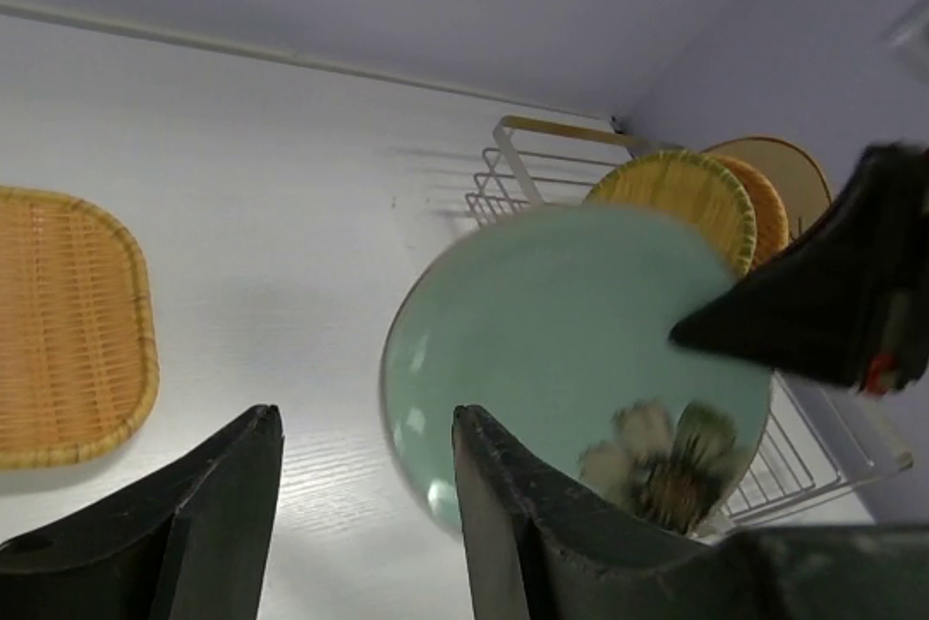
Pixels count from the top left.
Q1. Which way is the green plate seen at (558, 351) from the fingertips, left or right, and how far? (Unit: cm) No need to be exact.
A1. 9 cm to the right

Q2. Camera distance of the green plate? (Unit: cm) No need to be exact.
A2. 35 cm

